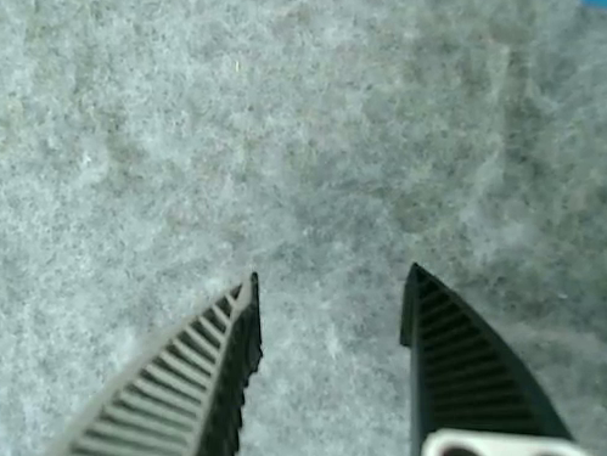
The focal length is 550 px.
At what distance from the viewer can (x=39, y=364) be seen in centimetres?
16.8

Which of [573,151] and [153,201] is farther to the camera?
[153,201]

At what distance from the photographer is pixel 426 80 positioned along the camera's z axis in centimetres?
12.7

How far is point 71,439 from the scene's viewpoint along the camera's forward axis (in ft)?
0.268

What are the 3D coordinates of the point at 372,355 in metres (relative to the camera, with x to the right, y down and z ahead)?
(0.017, 0.032, 0.135)

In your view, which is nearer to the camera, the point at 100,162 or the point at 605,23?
the point at 605,23

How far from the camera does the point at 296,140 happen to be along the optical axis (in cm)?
13.8

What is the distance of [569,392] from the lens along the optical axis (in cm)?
12.2

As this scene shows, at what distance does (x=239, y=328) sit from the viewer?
10.8cm

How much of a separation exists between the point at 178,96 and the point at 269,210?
0.131 ft

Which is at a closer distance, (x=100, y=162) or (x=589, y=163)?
(x=589, y=163)

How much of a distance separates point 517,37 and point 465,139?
0.025 meters

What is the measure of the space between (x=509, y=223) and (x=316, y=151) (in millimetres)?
49

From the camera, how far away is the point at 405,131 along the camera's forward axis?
0.129m

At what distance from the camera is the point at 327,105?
13.5 cm

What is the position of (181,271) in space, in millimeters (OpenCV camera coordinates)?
(-33, 12, 150)

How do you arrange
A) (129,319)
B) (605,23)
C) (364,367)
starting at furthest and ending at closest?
(129,319) > (364,367) > (605,23)

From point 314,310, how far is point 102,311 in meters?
0.064

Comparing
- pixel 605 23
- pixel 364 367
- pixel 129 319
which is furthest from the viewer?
pixel 129 319

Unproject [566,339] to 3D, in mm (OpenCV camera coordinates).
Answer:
(58, 25, 121)

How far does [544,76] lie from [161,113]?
0.315ft

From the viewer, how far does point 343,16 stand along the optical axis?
0.434ft

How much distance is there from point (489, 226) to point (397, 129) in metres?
0.031
